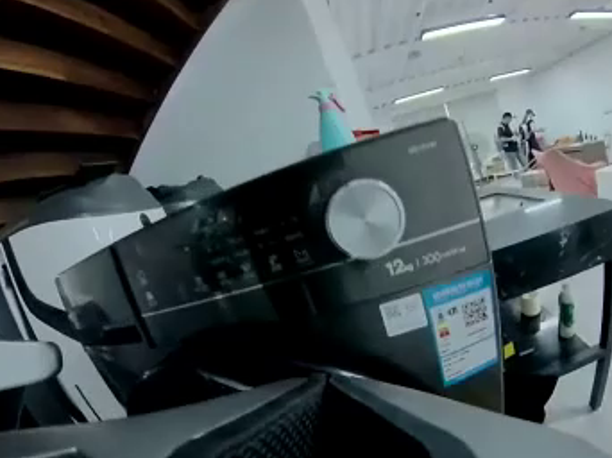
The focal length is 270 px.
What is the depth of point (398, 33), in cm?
310.3
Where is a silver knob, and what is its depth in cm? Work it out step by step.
Pixel: (365, 217)
Endpoints: (337, 190), (394, 247)
Span in the image = √((394 - 337)² + (247 - 190)²) = 81 px
Actual span ≈ 6.5 cm
Depth = focal length · actual span / span in the image = 270 · 6.5 / 81 = 21.7 cm
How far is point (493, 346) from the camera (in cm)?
24.5
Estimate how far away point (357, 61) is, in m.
3.70
